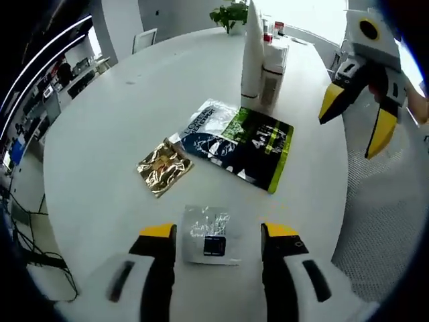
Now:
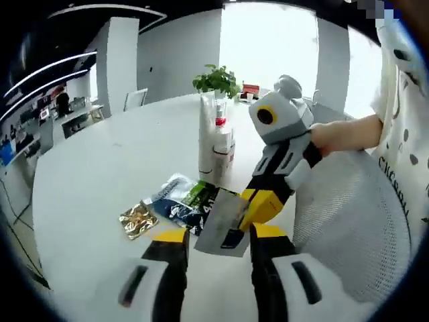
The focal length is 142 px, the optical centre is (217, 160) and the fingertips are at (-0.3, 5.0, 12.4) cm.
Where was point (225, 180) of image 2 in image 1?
[274, 108]
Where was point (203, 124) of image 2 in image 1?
[251, 34]
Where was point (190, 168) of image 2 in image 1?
[225, 93]
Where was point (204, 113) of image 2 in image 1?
[254, 19]
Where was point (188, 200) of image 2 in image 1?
[230, 133]
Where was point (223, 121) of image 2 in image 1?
[270, 38]
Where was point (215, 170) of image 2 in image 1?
[263, 95]
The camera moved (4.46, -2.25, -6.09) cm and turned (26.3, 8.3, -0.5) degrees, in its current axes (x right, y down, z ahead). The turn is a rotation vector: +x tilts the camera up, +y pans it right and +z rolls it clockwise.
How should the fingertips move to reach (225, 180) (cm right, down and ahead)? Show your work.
In image 1: (274, 108)
Lens distortion: too large to triangulate
Depth: about 30.1 cm
Right of the camera = (x - centre x) * depth / focal length = (225 - 217) * 30.1 / 142 = 1.7 cm
Down from the camera = (y - centre y) * depth / focal length = (180 - 160) * 30.1 / 142 = 4.2 cm
From the fingertips = (right, down, depth) - fingertips = (1.7, 4.2, 30.1) - (-0.3, 5.0, 12.4) = (2.0, -0.8, 17.7) cm
Would the fingertips close on that exact spot? no
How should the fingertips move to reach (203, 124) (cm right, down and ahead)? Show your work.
In image 1: (251, 34)
Lens distortion: too large to triangulate
Depth: about 22.9 cm
Right of the camera: about -2.3 cm
Down from the camera: about -6.0 cm
From the fingertips = (right, down, depth) - fingertips = (-2.3, -6.0, 22.9) - (-0.3, 5.0, 12.4) = (-2.0, -11.0, 10.5) cm
Would the fingertips close on that exact spot? no
